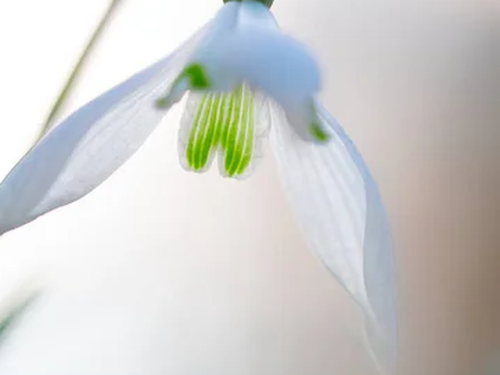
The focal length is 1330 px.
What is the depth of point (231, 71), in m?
0.078
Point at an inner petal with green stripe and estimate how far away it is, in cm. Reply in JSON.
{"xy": [223, 130], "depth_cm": 9.7}
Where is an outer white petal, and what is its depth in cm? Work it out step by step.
Pixel: (344, 220)
Edge pixels: (277, 110), (394, 361)
Apparent size = sqrt((394 - 277)**2 + (361 - 110)**2) = 277 px
Real size ~ 1.9 cm
Distance from the camera = focal length * real size / apparent size = 1330 * 1.9 / 277 = 9.1 cm
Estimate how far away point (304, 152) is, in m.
0.094
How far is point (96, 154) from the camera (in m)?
0.088
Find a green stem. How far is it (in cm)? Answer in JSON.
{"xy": [107, 21], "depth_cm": 9.6}
